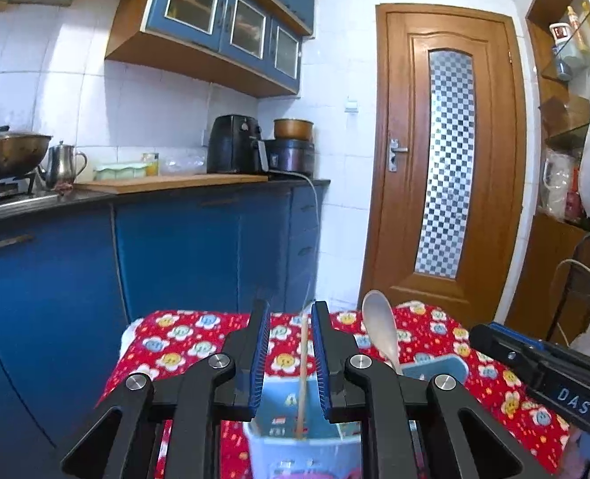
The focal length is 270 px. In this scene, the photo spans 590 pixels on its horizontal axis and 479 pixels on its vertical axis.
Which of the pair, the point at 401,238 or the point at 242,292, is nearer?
the point at 242,292

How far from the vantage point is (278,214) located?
3.888 feet

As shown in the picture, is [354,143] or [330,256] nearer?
[354,143]

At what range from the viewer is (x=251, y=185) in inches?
38.46

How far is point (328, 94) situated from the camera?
1468 mm

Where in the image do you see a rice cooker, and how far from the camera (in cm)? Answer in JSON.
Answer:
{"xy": [292, 148], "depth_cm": 138.8}

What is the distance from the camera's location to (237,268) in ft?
3.245

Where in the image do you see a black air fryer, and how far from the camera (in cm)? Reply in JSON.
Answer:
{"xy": [235, 144], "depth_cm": 113.6}

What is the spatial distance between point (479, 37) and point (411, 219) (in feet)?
3.909

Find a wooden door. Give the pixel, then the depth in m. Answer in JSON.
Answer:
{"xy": [441, 164], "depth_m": 1.277}

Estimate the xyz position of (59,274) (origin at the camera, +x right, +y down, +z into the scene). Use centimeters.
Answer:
(-48.9, 7.5, 41.2)

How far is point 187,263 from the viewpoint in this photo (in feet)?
2.509

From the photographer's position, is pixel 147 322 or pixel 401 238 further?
pixel 401 238

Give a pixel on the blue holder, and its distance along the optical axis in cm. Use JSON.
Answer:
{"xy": [299, 462], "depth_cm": 14.1}

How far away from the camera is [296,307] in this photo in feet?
5.087

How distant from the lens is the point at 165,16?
25.19 inches

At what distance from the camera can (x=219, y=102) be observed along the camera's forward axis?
4.484 feet

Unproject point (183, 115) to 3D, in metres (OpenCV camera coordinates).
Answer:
(-0.546, -0.608, 1.179)

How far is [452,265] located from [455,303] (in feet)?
0.741

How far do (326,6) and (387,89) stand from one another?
752 millimetres

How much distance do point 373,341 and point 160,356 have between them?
292 mm
